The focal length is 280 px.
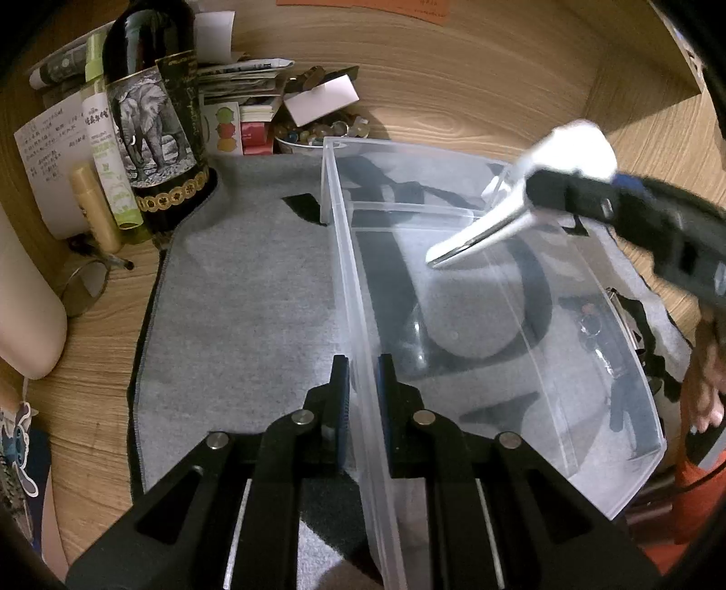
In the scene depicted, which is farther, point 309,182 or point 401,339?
point 309,182

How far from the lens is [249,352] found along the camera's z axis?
154mm

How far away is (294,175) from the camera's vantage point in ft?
0.80

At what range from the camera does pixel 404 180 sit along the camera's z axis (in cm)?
21.0

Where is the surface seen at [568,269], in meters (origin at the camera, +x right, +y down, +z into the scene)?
(0.137, -0.016, 0.150)

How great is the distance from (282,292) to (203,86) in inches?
7.54

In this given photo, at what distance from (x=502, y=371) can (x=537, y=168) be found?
13.2 centimetres

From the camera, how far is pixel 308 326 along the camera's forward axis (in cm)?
17.0

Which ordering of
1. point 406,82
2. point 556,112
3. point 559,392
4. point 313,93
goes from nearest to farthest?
point 559,392 → point 313,93 → point 406,82 → point 556,112

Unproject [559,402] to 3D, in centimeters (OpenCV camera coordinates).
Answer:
(14.5, 8.0, 15.7)

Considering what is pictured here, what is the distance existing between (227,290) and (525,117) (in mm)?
492

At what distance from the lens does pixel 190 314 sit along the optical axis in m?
0.16

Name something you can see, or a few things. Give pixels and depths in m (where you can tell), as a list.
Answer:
- jar (576,145): 0.077 m
- grey felt mat (236,300): 0.173 m
- clear plastic bin (631,363)
- dark wine bottle (154,118): 0.113 m

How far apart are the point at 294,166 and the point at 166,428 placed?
0.781 ft

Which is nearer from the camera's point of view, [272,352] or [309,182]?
[272,352]

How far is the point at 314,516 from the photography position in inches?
4.04

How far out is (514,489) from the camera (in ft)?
0.15

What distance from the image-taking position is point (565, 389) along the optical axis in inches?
6.30
